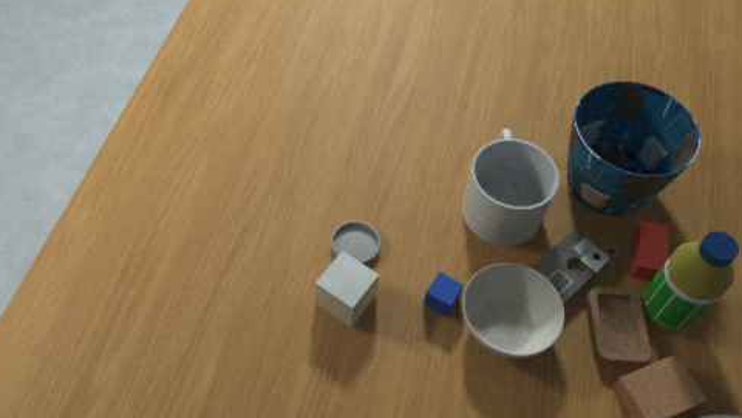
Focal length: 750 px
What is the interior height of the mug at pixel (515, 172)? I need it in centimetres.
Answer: Approx. 7cm
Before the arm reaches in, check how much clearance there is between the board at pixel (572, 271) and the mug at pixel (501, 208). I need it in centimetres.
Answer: Approx. 3cm
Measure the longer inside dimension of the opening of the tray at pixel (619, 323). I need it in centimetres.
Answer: Approx. 6cm
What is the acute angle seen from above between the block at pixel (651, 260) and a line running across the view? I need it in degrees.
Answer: Approx. 76 deg
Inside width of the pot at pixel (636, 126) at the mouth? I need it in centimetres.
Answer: Approx. 13cm
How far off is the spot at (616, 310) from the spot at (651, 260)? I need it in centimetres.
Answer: Approx. 7cm
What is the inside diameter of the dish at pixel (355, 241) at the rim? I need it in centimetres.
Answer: Approx. 5cm
